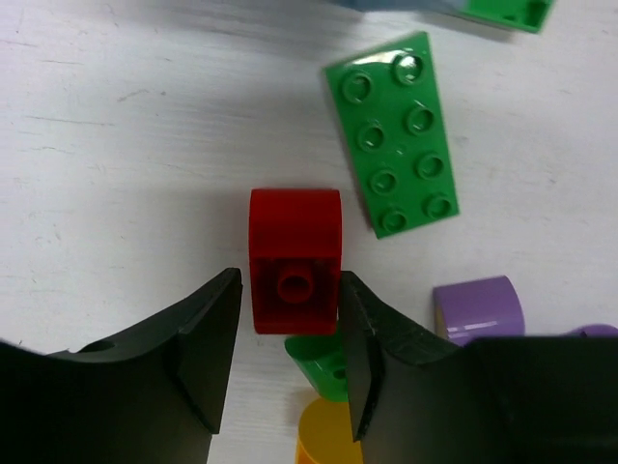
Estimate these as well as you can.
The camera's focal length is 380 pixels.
Judging from the image, the red lego is about 5.3cm long.
The span of the red lego from edge to edge is 3.1cm.
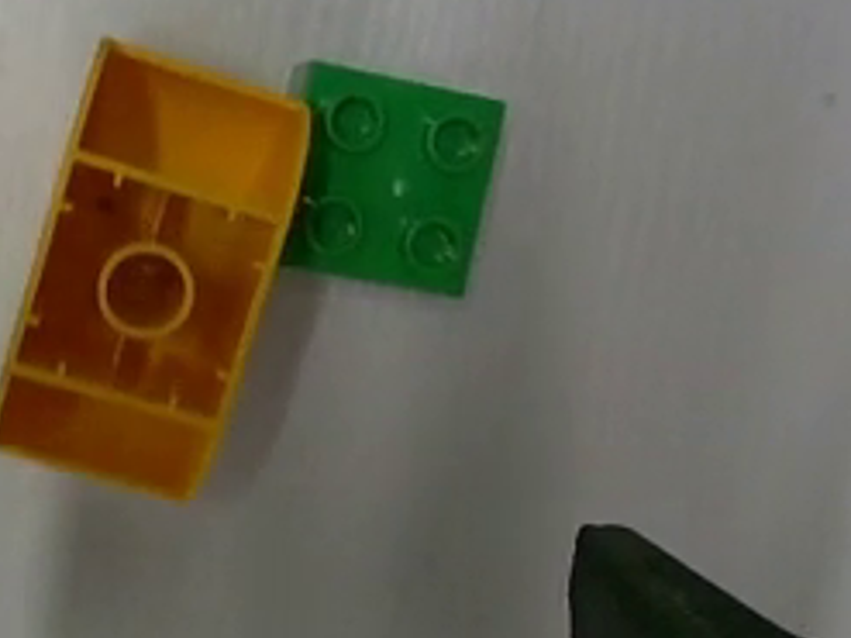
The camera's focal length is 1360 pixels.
Judging from the image, the yellow lego is about 6.0cm long.
The span of the yellow lego from edge to edge is 3.1cm.
